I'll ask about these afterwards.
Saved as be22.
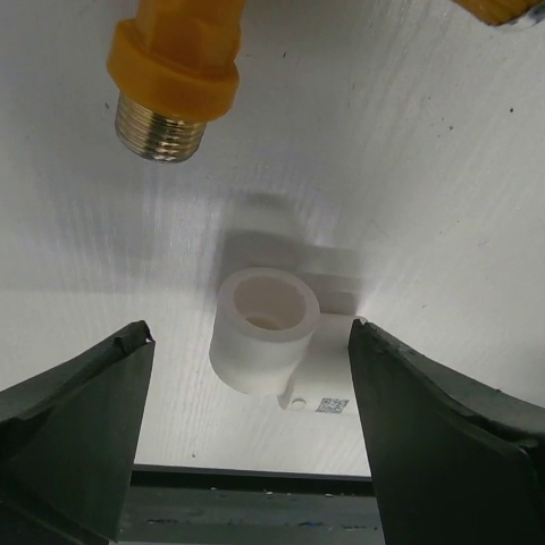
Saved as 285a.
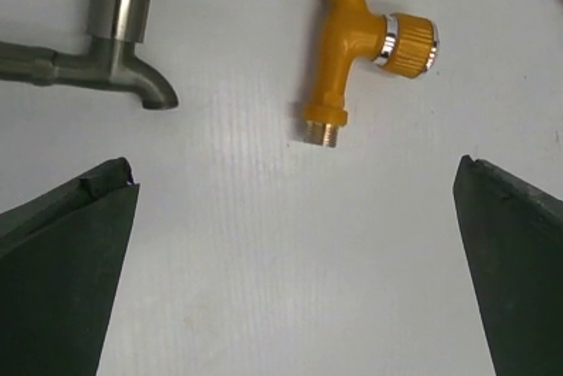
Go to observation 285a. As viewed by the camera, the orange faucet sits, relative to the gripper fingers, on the right.
